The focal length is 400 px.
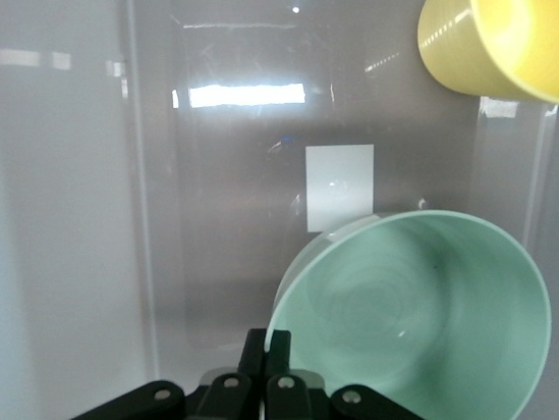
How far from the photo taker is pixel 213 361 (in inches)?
9.21

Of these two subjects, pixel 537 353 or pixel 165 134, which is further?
pixel 165 134

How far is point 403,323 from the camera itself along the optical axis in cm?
20.9

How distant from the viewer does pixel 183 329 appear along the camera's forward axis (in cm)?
23.0

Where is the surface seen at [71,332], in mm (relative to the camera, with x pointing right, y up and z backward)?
(-120, -71, -229)

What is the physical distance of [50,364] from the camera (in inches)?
9.22

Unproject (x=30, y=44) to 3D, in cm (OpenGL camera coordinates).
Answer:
(-12.3, 8.2, -20.0)

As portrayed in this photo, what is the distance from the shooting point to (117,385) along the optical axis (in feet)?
0.763

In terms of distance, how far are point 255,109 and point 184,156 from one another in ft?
0.146

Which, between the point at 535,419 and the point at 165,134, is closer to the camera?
the point at 165,134

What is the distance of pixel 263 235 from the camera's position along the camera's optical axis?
219mm

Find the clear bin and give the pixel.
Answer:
(169,173)

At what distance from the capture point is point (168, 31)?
0.654 ft

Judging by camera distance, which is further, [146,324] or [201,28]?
[146,324]

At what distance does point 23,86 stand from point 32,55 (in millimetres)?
16

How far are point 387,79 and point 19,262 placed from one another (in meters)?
0.223

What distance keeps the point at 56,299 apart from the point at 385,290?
18.4cm

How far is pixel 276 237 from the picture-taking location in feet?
0.717
